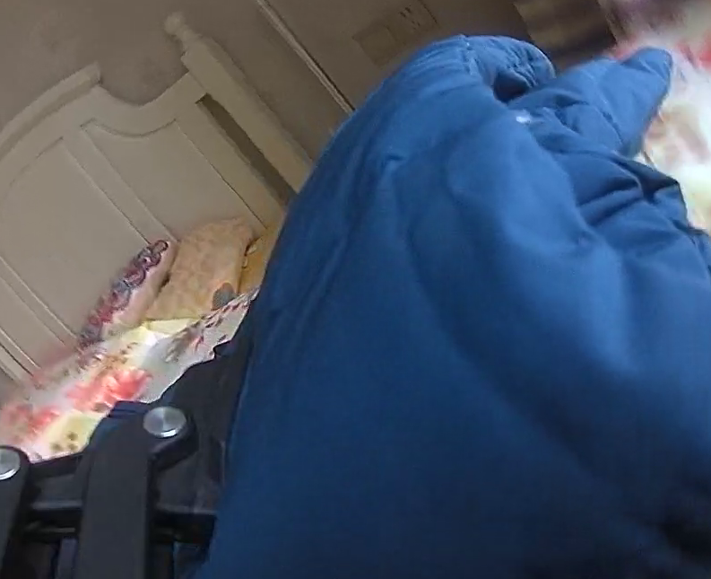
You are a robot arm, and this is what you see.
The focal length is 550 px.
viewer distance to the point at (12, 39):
4.2ft
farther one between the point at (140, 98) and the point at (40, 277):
the point at (40, 277)
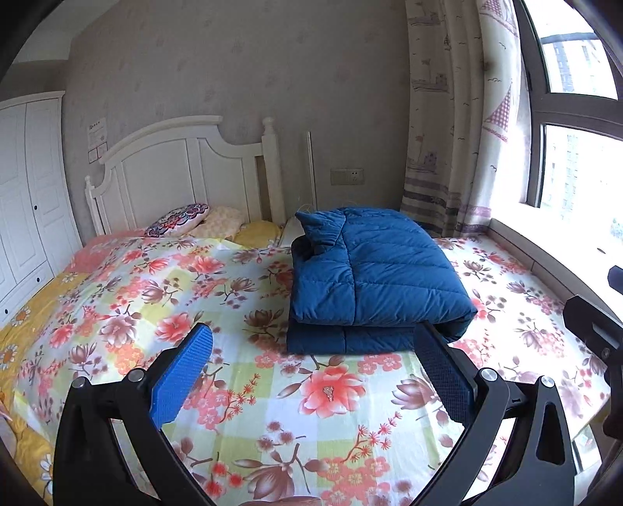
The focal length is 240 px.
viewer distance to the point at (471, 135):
1.8ft
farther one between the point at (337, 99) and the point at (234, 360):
the point at (337, 99)
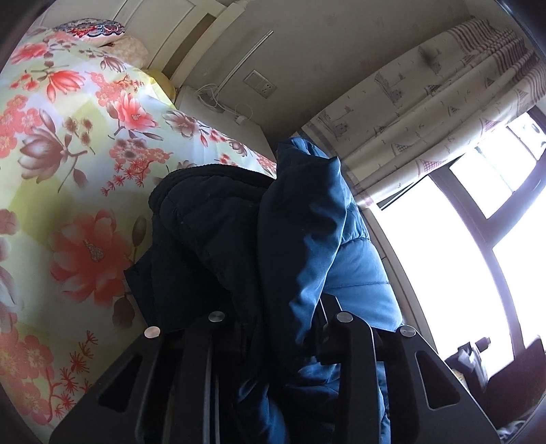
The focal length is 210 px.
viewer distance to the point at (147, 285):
0.4ft
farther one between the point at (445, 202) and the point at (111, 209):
the point at (445, 202)
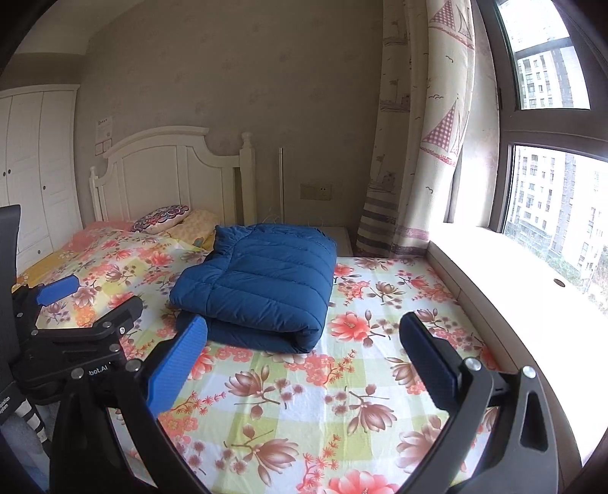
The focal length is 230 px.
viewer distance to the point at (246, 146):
4.1ft
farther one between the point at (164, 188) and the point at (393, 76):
the point at (164, 188)
